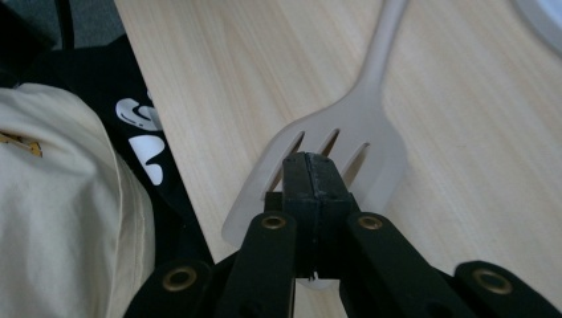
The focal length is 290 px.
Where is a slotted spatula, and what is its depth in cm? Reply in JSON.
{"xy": [347, 133], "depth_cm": 17.6}
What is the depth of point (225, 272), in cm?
6.2
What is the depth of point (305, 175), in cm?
9.1
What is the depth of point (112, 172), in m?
0.201
